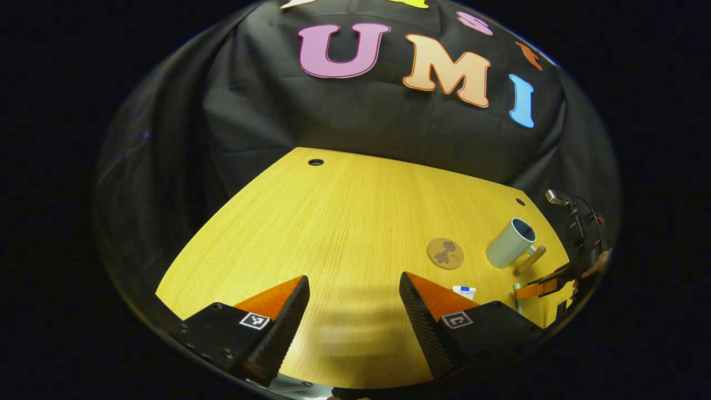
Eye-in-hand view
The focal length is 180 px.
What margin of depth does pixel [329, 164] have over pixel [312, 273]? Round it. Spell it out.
Thirty centimetres
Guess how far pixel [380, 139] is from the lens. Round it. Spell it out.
Sixty-one centimetres
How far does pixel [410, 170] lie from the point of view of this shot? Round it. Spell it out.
Fifty-nine centimetres
